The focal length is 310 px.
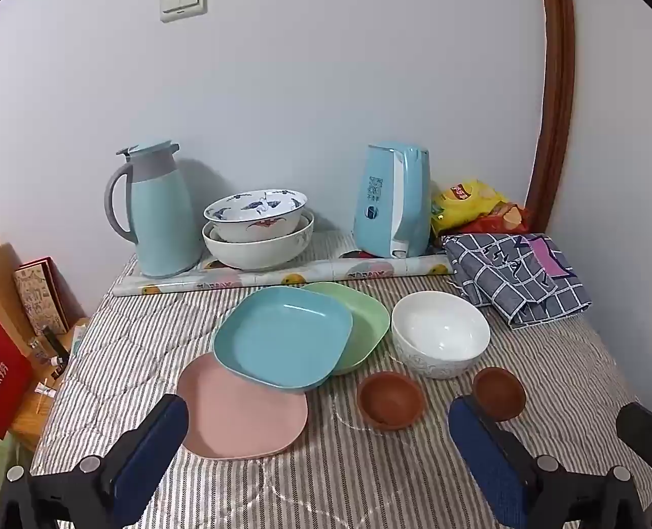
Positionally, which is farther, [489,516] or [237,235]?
[237,235]

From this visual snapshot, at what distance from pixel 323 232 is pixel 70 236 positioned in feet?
2.026

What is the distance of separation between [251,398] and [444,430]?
0.218 metres

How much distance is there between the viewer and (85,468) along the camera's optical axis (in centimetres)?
4.9

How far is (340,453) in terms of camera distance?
265 mm

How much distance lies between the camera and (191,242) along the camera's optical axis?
0.539 meters

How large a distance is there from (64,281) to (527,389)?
1018 mm

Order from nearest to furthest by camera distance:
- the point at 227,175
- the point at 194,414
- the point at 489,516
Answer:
1. the point at 489,516
2. the point at 194,414
3. the point at 227,175

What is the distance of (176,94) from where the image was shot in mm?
485

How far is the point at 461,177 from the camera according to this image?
0.650m

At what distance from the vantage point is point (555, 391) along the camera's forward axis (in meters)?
0.314

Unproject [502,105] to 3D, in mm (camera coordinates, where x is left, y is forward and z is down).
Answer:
(-398, 565, -381)

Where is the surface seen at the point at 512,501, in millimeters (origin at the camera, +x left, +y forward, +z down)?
(-48, 50, 57)

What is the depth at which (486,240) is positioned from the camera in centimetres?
49.8

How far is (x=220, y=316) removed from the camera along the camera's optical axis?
0.438 m

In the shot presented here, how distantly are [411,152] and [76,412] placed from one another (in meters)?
0.594

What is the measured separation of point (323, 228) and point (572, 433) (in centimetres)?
59.4

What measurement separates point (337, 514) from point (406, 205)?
1.323 ft

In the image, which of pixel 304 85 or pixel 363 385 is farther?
pixel 304 85

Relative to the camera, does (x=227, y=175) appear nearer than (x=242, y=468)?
No

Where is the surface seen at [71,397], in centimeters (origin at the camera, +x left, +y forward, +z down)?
(34.9, 29.0, 16.6)

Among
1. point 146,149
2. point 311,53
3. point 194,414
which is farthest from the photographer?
point 311,53

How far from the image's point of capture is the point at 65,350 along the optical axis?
1.752 ft
